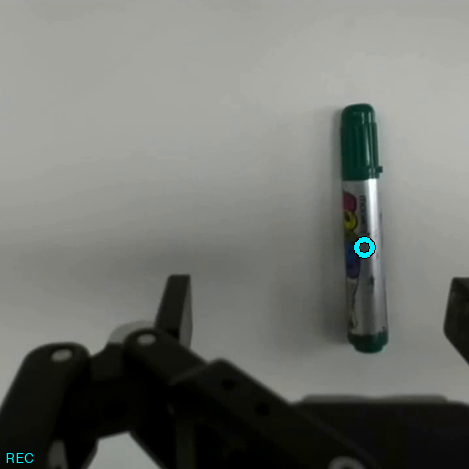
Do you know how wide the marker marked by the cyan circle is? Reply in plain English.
To grasp the marker marked by the cyan circle, the gripper must open about 1.7 cm.
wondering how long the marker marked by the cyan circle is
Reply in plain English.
The overall length of the marker marked by the cyan circle works out to 11.6 cm.
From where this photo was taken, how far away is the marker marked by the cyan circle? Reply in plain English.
In camera coordinates, the marker marked by the cyan circle has a depth of 22.1 cm.
